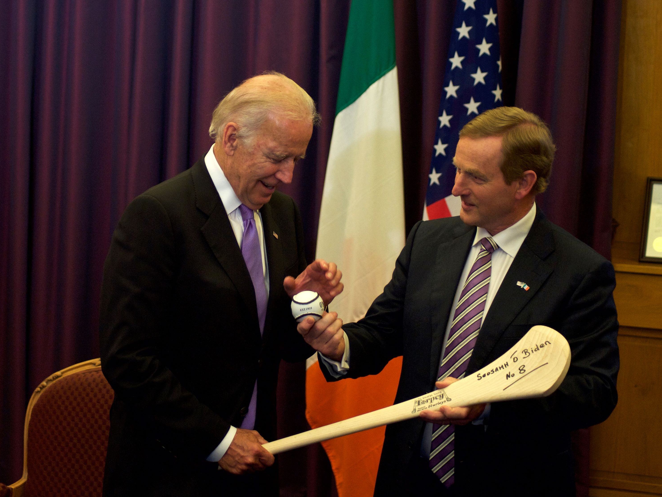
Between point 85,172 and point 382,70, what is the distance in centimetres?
179

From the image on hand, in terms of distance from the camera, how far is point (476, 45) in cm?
261

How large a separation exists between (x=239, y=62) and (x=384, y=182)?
1.11 m

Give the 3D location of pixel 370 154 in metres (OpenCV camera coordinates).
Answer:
(0.19, -0.45, 2.78)

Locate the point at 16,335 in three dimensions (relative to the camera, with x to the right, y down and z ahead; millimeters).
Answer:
(-1840, 507, 3348)

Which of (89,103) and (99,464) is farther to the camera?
(89,103)

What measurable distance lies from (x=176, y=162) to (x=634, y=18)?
2.46m

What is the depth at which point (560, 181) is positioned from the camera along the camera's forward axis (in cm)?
262

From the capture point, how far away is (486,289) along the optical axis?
1729mm

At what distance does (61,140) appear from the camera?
3.33 m

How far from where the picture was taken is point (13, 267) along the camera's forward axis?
3.34 metres

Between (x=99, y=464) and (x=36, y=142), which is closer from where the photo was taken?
(x=99, y=464)

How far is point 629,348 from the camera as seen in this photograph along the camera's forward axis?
2.86m

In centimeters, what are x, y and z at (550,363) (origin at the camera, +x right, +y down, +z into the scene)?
(50, 26, 133)

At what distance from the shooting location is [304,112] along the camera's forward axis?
5.67ft

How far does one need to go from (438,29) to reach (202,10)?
4.20 ft

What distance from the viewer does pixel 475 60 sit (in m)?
2.61

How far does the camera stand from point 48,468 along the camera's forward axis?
2233 mm

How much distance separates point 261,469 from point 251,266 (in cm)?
59

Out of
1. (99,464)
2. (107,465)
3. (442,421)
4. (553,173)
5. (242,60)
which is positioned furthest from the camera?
(242,60)

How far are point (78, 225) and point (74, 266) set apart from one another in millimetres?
235

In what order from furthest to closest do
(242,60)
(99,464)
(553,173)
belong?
(242,60), (553,173), (99,464)

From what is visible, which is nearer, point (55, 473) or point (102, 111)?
point (55, 473)
